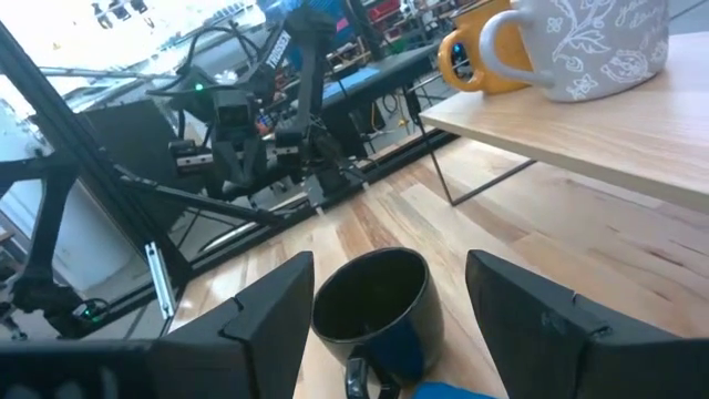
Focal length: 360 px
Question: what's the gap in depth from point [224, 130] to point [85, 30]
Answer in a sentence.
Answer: Compared with point [224, 130], point [85, 30] is farther from the lens by 310.8 cm.

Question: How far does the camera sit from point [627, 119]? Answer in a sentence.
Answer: In camera coordinates, point [627, 119] has a depth of 23.5 cm.

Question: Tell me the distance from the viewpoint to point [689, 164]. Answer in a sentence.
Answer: The distance from the camera to point [689, 164] is 17.4 cm.

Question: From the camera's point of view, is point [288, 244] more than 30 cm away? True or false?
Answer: True

